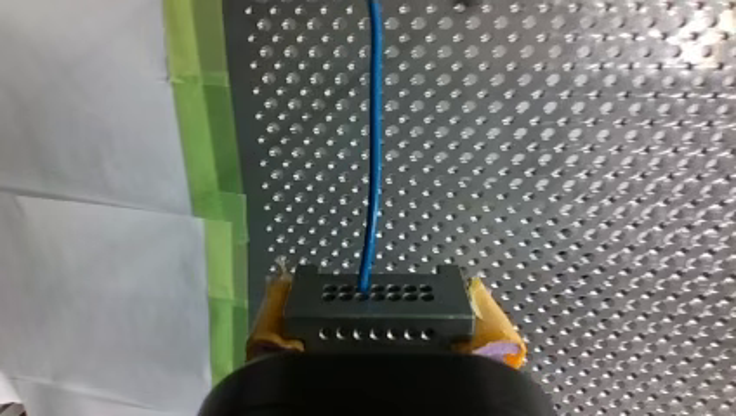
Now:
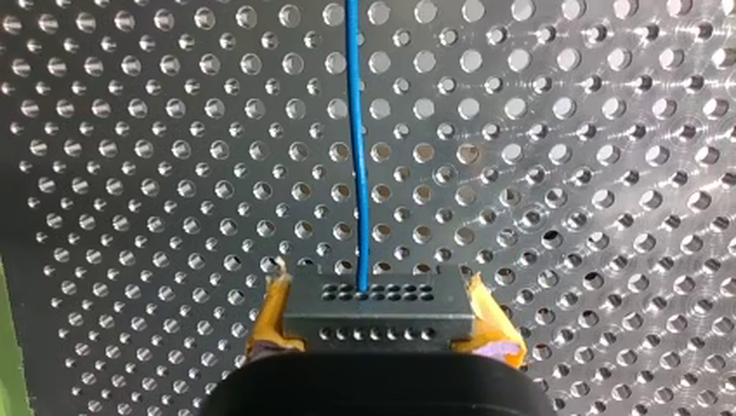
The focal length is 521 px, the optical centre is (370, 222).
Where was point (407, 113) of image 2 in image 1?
[503, 232]
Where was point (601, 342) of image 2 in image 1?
[606, 357]
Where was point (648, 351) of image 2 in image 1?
[632, 362]
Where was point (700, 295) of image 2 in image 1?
[662, 333]
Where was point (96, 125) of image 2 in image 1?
[320, 229]
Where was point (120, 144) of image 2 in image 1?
[333, 240]
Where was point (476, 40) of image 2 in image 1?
[544, 198]
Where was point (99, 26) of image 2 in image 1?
[330, 179]
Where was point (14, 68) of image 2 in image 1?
[274, 196]
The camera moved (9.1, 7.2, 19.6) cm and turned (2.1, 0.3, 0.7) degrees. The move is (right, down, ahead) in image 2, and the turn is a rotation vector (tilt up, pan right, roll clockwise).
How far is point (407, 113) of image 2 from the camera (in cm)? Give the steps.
Same point in image 1: (503, 232)
Lens distortion: small
Without the rotation = (503, 232) rotated by (-2.1, -0.3, -0.7) degrees = (501, 249)
Shift in y = 249 − 113 = 136 px
Pixels from centre = 249 − 222 = 27 px
Depth = (focal length × move down − pixels from centre × move ahead) / shift = (521 × 7.2 − 27 × 19.6) / 136 = (3751.2 − 529.2) / 136 = 3222 / 136 = 23.7 cm
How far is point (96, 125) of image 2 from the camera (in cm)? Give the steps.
Same point in image 1: (320, 229)
Lens distortion: small
Without the rotation = (320, 229) rotated by (-2.1, -0.3, -0.7) degrees = (317, 249)
Shift in x = 317 − 96 = 221 px
Pixels from centre = 317 − 370 = -53 px
Depth = (focal length × move right − pixels from centre × move ahead) / shift = (521 × 9.1 − (-53) × 19.6) / 221 = (4741.1 − (-1038.8)) / 221 = 5779.9 / 221 = 26.2 cm
